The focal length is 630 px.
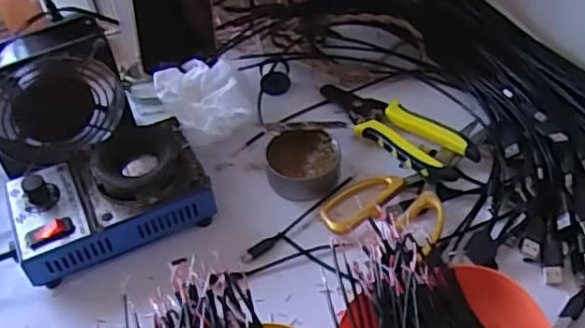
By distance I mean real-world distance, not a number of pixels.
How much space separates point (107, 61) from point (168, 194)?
5.28 inches

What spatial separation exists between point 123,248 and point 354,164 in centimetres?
20.7

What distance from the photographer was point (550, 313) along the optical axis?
44.4 cm

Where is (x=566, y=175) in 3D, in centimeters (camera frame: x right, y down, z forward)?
(21.3, 0.9, 48.5)

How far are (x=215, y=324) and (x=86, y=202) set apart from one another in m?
0.156

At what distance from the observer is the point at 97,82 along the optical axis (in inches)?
21.80

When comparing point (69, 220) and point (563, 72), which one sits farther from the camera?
point (563, 72)

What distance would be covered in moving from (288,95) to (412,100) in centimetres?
12.1

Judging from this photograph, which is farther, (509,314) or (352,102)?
(352,102)

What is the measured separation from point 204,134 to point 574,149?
30.7cm

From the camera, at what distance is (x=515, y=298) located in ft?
1.376

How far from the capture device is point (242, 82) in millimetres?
574

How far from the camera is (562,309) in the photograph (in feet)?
1.446

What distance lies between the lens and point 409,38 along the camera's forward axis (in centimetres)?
61.4

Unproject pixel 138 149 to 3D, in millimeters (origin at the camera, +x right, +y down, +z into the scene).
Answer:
(-123, -12, 505)

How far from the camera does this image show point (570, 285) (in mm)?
456

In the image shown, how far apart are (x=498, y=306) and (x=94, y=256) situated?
298mm

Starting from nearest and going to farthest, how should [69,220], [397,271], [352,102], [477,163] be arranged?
[397,271] → [69,220] → [477,163] → [352,102]

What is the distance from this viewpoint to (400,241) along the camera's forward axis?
42.7 cm

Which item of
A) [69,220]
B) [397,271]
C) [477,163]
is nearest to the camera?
[397,271]

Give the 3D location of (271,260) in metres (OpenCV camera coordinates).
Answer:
(-0.016, 0.075, 0.490)

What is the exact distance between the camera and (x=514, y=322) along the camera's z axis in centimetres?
41.6

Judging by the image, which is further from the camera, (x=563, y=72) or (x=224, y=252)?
(x=563, y=72)
